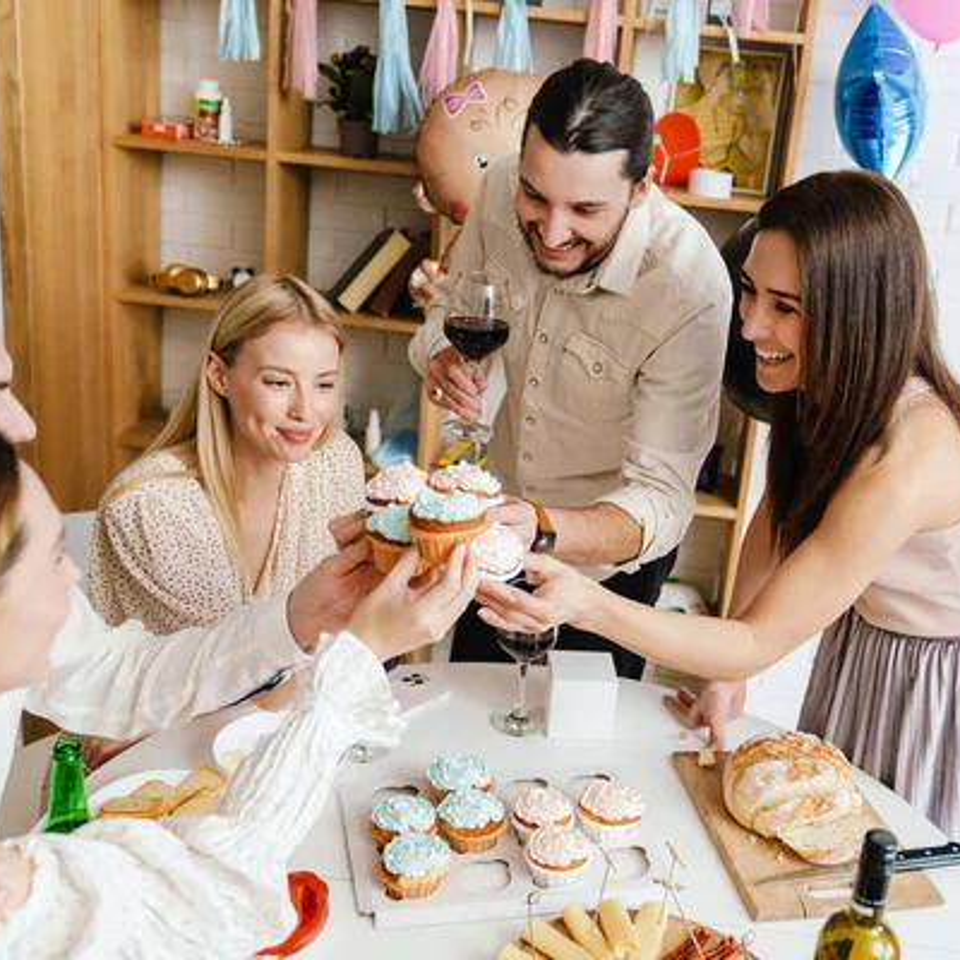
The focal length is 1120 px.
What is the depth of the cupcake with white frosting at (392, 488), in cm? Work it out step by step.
Edge pixels: (365, 485), (427, 485)
Real size ≈ 10.5 cm
Size in the image = 427 − 365 = 62 px
Distance = focal length × real size / size in the image = 1120 × 10.5 / 62 = 189.7 cm
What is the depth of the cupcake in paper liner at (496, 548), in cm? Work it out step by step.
Edge pixels: (499, 522), (499, 582)
Real size ≈ 9.0 cm
Size in the image = 582 − 522 = 60 px
Distance = focal length × real size / size in the image = 1120 × 9.0 / 60 = 168.0 cm
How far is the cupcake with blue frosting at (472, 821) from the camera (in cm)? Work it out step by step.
Edge pixels: (436, 821), (507, 821)
Real size ≈ 9.8 cm
Size in the image = 507 − 436 = 71 px
Distance = focal length × real size / size in the image = 1120 × 9.8 / 71 = 154.6 cm
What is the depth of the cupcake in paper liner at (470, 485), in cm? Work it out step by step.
Edge pixels: (430, 474), (503, 498)
Real size ≈ 12.3 cm
Size in the image = √((503 − 430)² + (498 − 474)²) = 77 px
Distance = focal length × real size / size in the image = 1120 × 12.3 / 77 = 178.9 cm
